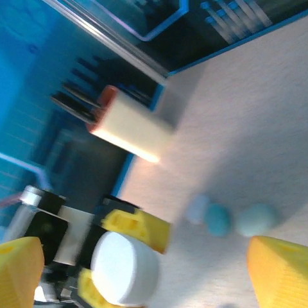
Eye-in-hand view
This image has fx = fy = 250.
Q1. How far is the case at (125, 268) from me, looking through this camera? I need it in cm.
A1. 15.5 centimetres

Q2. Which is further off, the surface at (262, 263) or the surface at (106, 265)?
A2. the surface at (106, 265)

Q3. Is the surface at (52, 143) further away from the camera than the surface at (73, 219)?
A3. yes

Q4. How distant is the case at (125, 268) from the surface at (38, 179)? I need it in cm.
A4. 68.2 centimetres

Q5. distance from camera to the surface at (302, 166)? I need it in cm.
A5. 38.4 centimetres

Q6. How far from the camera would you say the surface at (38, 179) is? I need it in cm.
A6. 74.9 centimetres

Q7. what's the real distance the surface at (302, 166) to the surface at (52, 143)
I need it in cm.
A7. 66.5 centimetres

